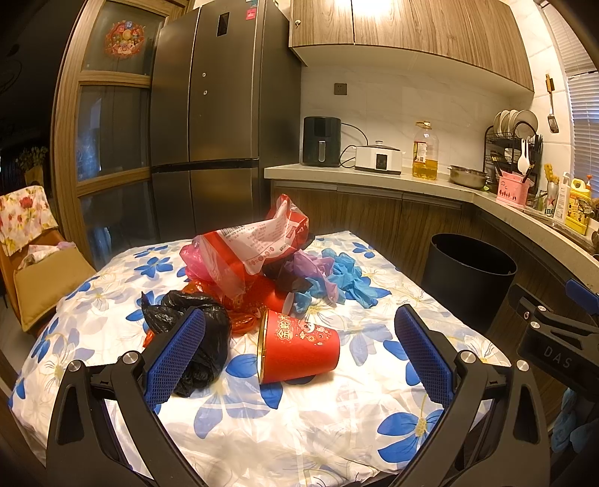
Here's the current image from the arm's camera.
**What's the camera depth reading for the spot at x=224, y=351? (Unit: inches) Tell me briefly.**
9.0 in, roughly.

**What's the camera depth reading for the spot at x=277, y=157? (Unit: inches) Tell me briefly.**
46.5 in, roughly.

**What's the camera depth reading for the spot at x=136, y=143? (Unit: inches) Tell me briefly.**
41.8 in, roughly.

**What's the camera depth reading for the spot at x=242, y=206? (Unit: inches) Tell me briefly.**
40.2 in, roughly.

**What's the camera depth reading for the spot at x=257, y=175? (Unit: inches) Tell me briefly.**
39.3 in, roughly.

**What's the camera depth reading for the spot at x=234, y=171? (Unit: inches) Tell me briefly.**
38.0 in, roughly.

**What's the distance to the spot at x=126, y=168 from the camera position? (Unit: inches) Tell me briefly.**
About 40.8 in.

